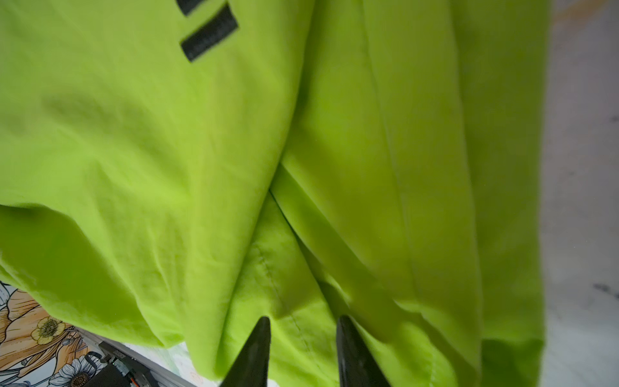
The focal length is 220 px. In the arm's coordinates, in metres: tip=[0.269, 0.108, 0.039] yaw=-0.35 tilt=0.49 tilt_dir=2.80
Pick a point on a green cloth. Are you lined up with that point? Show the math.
Green cloth: pixel (201, 151)
Going straight down, the gripper lands at: (307, 317)
Offset right in the image ≈ -0.046 m
Offset up in the image ≈ 0.066 m
Image right, in the arm's axes = (cos(yaw), sin(yaw)) = (cos(-0.35), sin(-0.35)) = (0.939, -0.343)
Image up, in the arm's axes = (-sin(yaw), cos(yaw)) = (0.343, 0.939)
Move = offset right × image right + offset up × image up = -0.046 × (0.939, -0.343) + 0.066 × (0.343, 0.939) = (-0.021, 0.078) m
Goal = tip + move = (0.269, 0.108) + (-0.021, 0.078) = (0.248, 0.186) m
Distance to move = √((-0.021)² + 0.078²) = 0.081 m
Lined up (within 0.02 m)? 0.081 ≥ 0.02, so no
